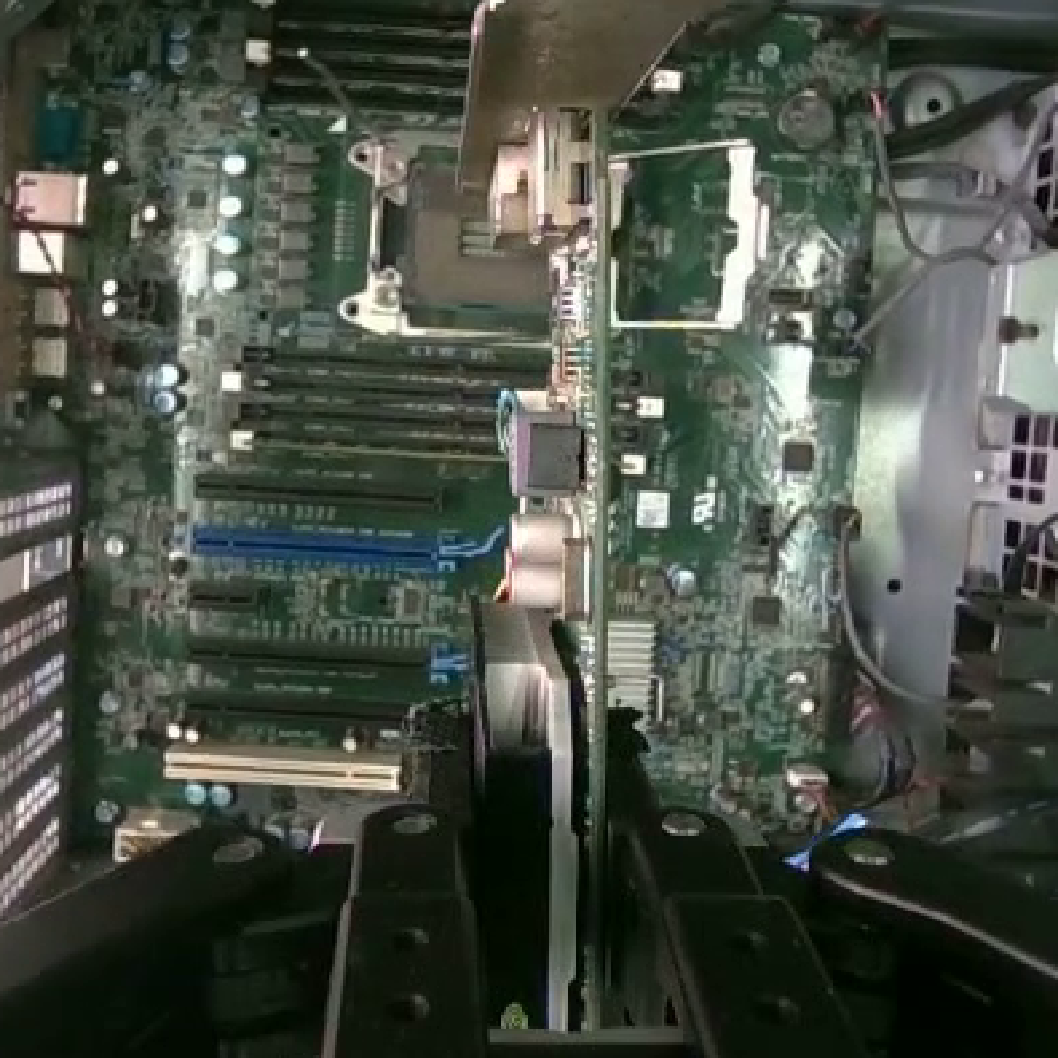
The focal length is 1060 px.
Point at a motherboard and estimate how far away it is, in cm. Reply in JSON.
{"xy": [298, 360], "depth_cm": 38.4}
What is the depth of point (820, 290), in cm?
38.8
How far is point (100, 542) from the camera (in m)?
0.390
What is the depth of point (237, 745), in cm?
39.0
